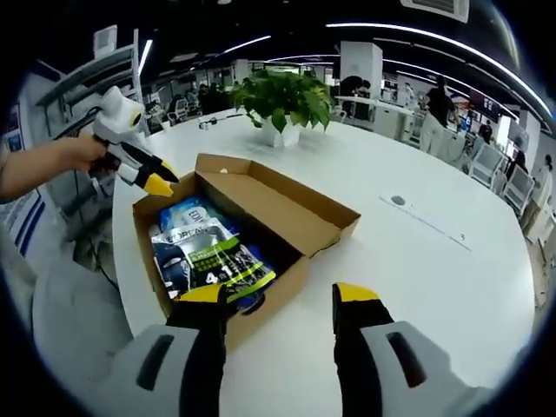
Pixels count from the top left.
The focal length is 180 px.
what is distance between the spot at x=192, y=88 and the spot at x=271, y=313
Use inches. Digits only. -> 271.9
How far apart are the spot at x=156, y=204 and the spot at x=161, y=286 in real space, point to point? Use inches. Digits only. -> 7.7
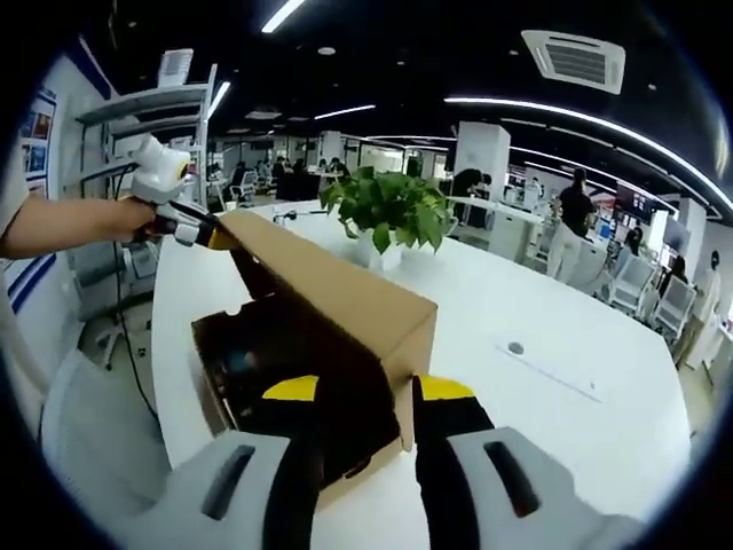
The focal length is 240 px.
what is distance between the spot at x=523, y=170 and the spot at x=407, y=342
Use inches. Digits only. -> 287.2
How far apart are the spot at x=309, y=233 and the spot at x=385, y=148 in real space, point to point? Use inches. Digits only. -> 227.5
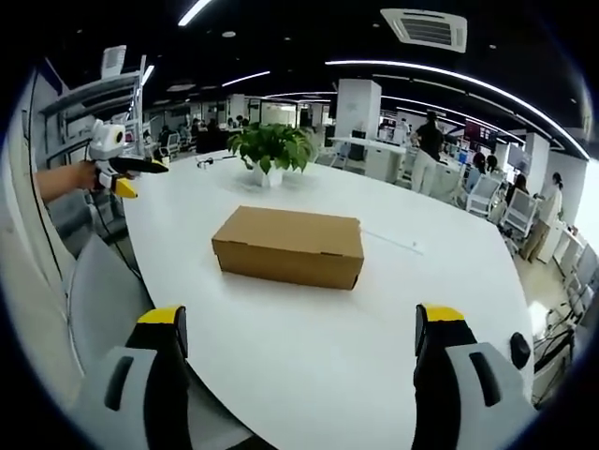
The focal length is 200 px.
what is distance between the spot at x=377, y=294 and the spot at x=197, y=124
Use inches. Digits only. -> 276.7
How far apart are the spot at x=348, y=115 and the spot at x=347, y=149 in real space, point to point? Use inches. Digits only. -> 52.6
